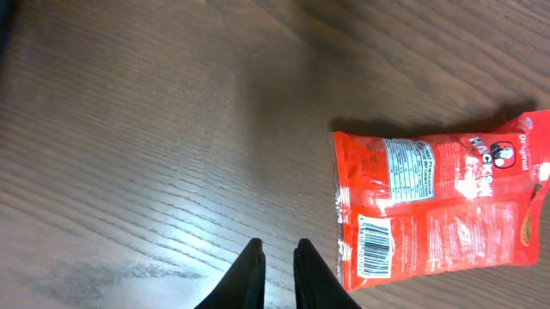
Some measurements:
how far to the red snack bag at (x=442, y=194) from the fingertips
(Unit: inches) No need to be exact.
5 in
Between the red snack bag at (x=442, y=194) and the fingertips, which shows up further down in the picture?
the fingertips
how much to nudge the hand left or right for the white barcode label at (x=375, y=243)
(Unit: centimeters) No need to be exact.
7 cm to the right
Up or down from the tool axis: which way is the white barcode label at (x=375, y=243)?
down
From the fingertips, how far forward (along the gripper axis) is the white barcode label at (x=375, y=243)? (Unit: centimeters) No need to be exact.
7 cm
